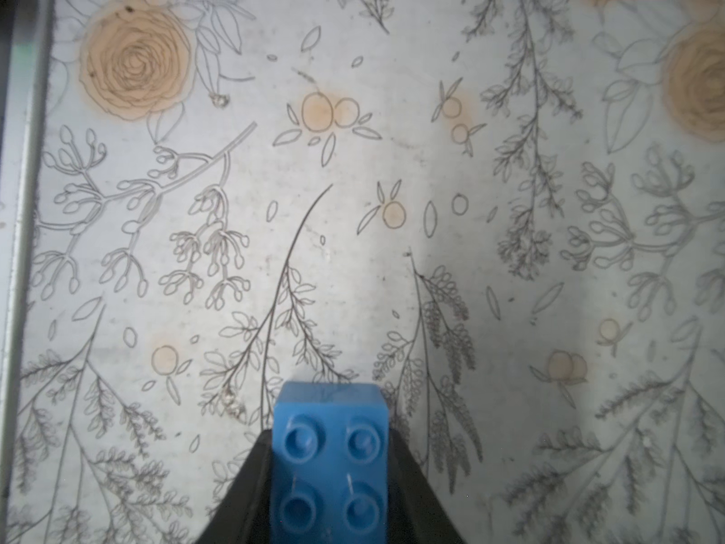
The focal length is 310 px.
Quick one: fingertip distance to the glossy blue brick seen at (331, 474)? 1.5 cm.
